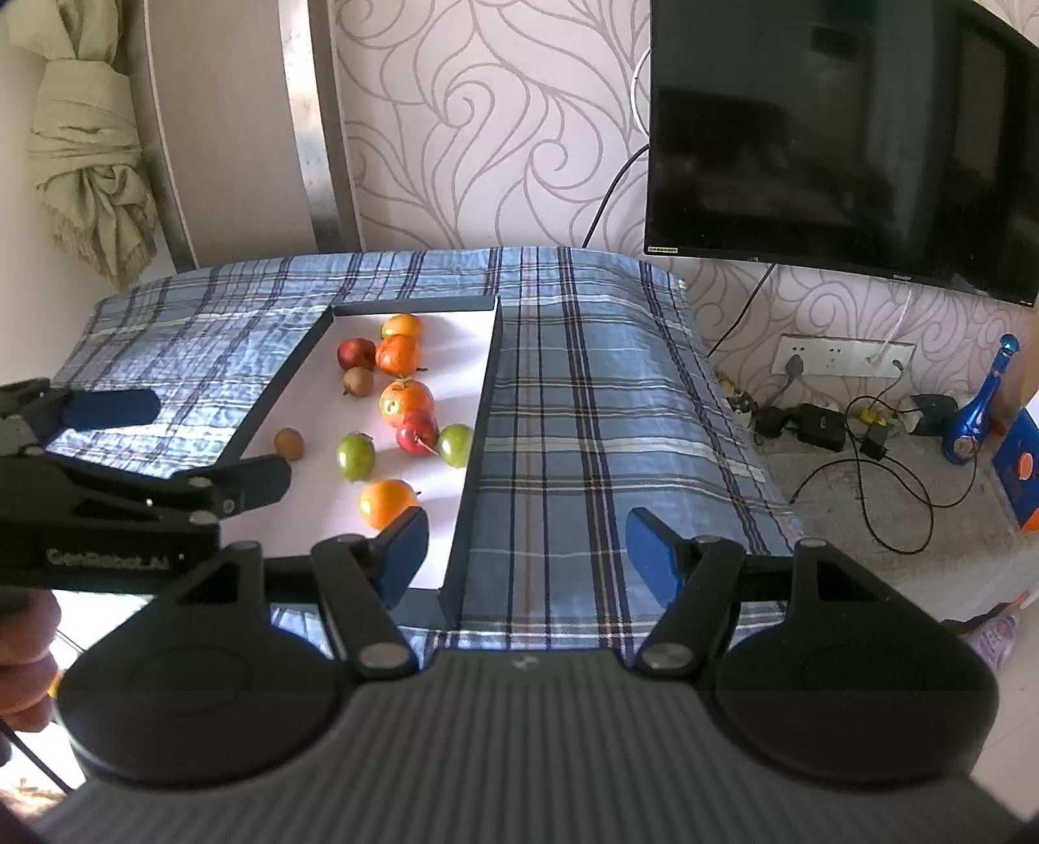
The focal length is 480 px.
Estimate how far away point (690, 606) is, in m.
0.067
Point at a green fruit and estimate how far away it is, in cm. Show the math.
Position in the image: (456, 437)
Endpoints: (450, 465), (458, 423)
Size in the image = sqrt((458 - 450)^2 + (465 - 423)^2) = 43 px
Actual size: about 2.8 cm
Distance from the camera = focal length * actual size / size in the image = 480 * 2.8 / 43 = 31.3 cm
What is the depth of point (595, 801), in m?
0.033
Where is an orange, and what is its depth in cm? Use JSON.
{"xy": [384, 499], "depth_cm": 25.9}
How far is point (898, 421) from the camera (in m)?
0.834
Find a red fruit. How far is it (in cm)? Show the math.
Position in the image: (416, 432)
Endpoints: (417, 411), (417, 455)
Size in the image = 455 - 411 = 44 px
Actual size: about 3.0 cm
Distance from the camera = focal length * actual size / size in the image = 480 * 3.0 / 44 = 32.7 cm
